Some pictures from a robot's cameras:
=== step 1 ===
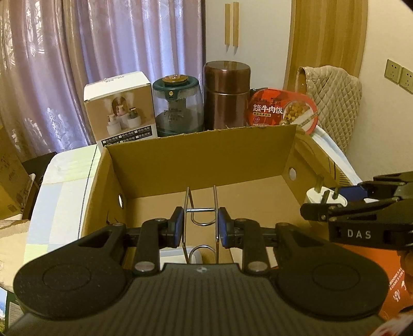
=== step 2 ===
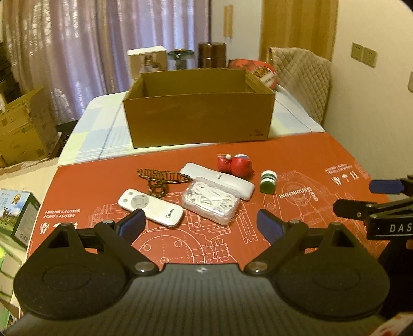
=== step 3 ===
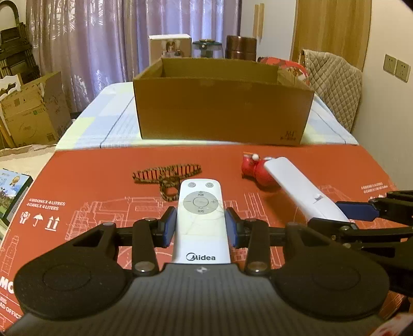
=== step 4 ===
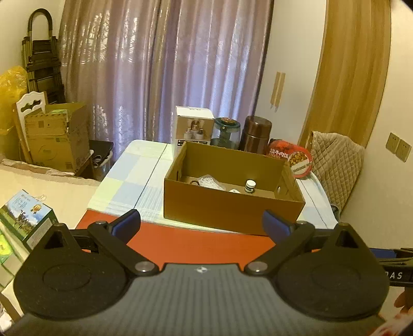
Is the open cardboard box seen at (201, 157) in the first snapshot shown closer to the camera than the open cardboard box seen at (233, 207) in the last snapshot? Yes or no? yes
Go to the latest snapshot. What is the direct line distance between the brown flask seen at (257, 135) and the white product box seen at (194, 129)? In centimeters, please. 23.6 cm
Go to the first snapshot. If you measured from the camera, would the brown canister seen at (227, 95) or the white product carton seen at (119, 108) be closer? the white product carton
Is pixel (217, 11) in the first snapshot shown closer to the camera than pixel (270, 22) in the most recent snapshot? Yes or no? yes
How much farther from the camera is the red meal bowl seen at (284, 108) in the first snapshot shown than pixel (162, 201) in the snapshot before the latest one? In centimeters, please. 19.9 cm
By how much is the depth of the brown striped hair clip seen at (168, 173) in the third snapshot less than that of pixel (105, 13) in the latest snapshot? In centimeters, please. 79.4 cm
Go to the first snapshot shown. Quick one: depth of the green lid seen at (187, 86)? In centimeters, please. 36.8 cm
